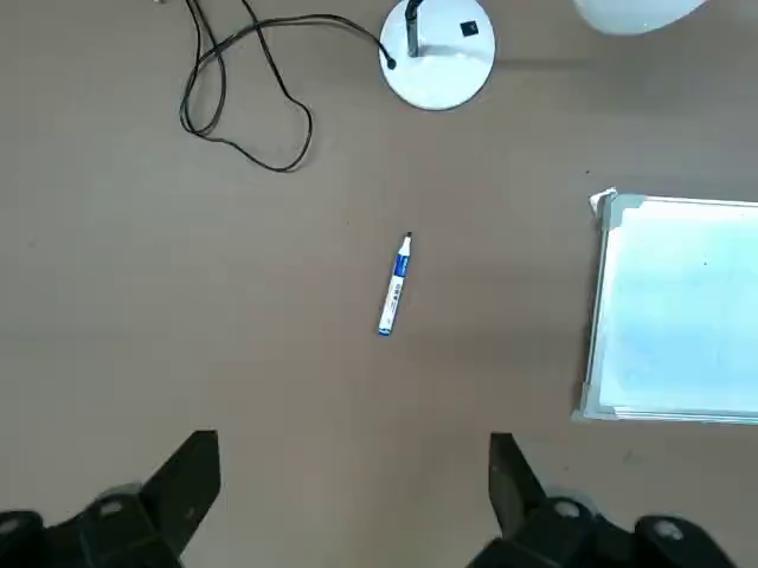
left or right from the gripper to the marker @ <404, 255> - Right
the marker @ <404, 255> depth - 58cm
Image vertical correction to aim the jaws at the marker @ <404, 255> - Up
